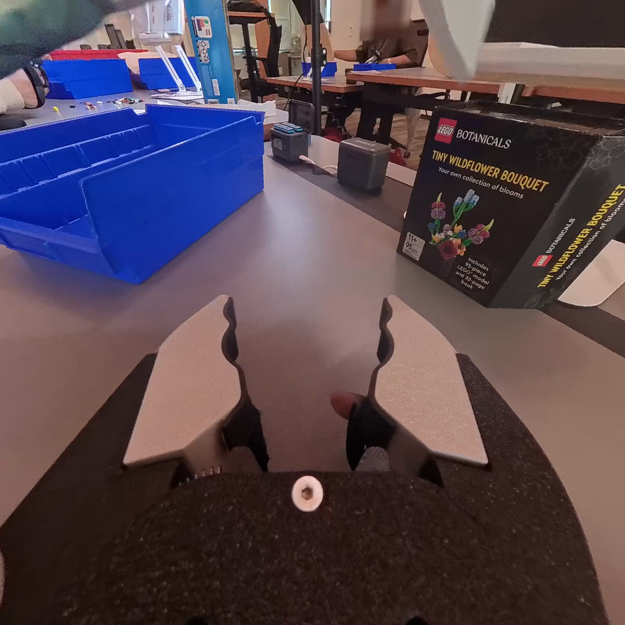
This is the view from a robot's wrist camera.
### i need the depth for point [132, 61]
114.8 cm

### Which is farther away in this picture, point [201, 241] or point [464, 288]?
point [201, 241]

### Is it point [241, 91] or point [527, 349] that's closer to the camera?
point [527, 349]

